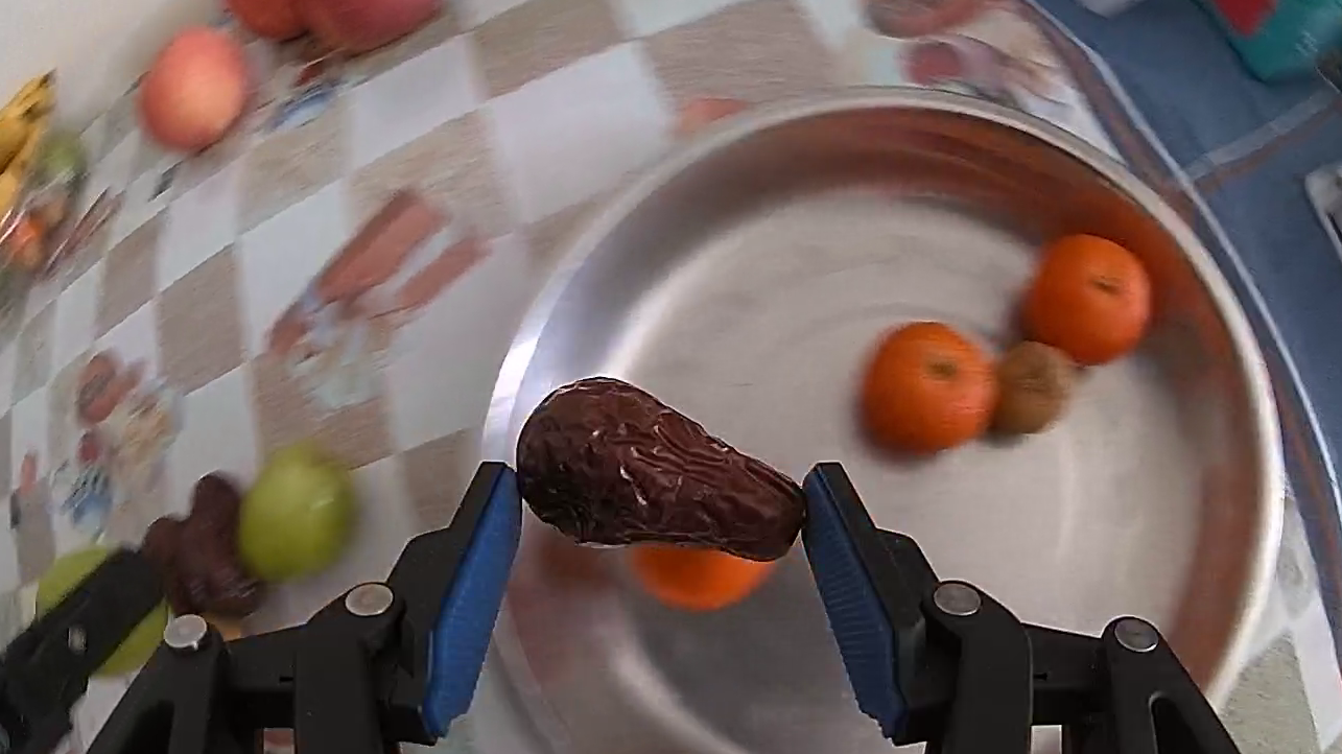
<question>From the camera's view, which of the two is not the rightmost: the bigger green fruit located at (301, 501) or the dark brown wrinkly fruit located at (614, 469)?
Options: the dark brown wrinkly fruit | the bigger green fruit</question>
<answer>the bigger green fruit</answer>
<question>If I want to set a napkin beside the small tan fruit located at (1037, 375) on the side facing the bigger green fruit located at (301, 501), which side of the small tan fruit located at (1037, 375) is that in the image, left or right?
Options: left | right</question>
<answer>left</answer>
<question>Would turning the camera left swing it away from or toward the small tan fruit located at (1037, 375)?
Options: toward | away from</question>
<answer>away from</answer>
